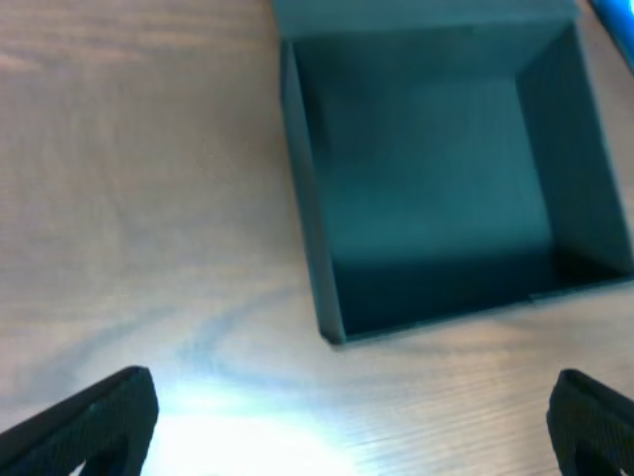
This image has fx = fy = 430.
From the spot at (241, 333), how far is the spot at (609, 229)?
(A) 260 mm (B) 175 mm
(A)

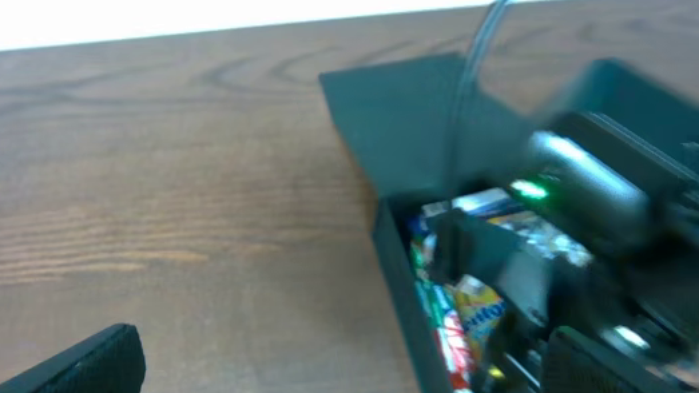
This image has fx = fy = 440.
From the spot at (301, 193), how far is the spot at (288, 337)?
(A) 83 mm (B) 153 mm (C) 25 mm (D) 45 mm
(B)

